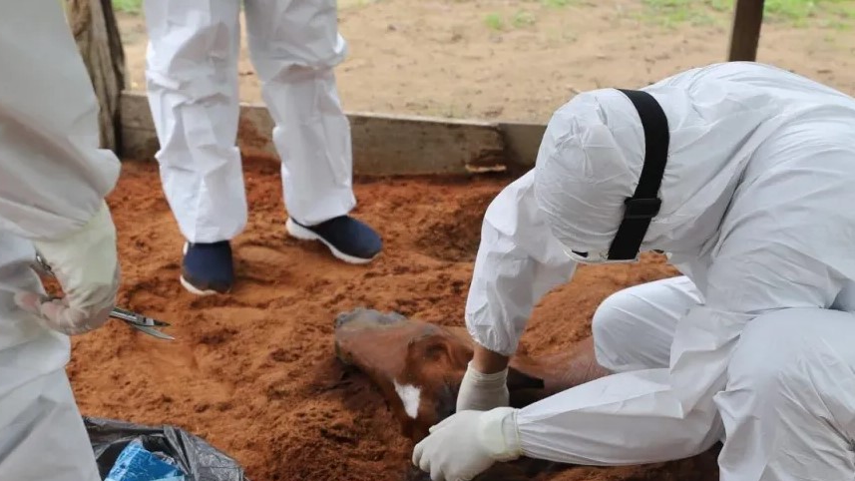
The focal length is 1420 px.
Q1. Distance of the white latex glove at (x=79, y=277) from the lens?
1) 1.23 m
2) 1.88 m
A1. 2

